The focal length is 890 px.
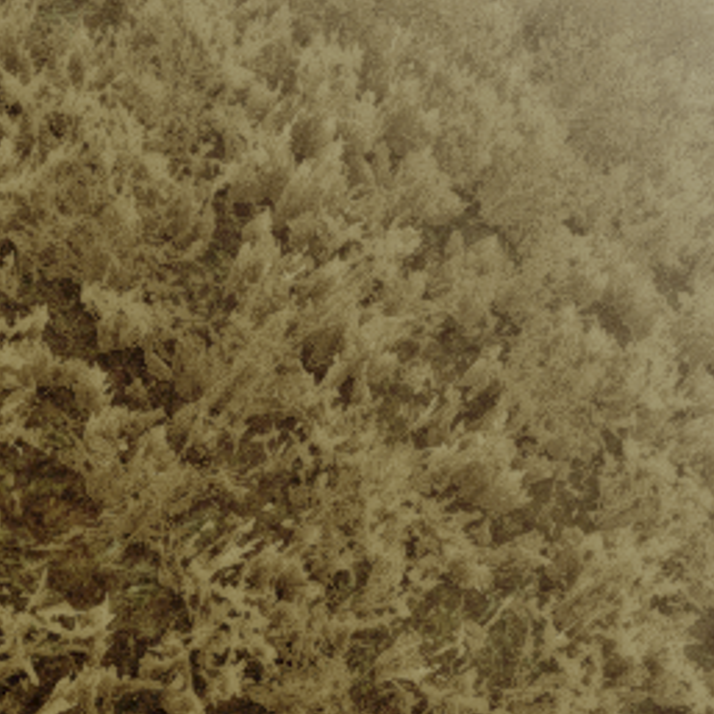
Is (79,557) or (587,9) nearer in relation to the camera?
(79,557)

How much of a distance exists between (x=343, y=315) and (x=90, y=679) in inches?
73.3

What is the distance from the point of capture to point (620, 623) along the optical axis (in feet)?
12.1

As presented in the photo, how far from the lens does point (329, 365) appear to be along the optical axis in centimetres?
440

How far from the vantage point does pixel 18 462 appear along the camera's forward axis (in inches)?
143

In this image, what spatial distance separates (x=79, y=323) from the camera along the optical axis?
4.06m

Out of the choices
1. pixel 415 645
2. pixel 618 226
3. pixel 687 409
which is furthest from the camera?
pixel 618 226

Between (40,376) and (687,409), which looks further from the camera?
(687,409)

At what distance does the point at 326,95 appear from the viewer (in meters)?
4.83

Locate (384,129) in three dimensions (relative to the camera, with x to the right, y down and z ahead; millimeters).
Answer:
(202, -1188, 5043)

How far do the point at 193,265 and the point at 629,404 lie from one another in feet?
7.87

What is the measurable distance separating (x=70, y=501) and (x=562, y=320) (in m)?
2.67

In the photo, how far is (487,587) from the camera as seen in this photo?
4050 mm

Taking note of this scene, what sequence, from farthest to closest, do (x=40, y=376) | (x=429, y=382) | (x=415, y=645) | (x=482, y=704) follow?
1. (x=429, y=382)
2. (x=40, y=376)
3. (x=415, y=645)
4. (x=482, y=704)

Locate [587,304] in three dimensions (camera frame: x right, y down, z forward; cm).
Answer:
(144, -32, 541)

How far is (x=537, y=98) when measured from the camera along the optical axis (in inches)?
230

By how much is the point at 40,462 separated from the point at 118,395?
0.42m

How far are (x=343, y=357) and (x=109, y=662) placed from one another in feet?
5.28

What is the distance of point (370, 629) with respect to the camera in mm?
3759

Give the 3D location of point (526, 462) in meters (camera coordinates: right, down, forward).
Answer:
(0.84, 0.52, 4.27)

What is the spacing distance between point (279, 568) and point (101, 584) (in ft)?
2.05

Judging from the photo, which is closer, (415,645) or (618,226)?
(415,645)

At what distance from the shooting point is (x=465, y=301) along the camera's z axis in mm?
4784
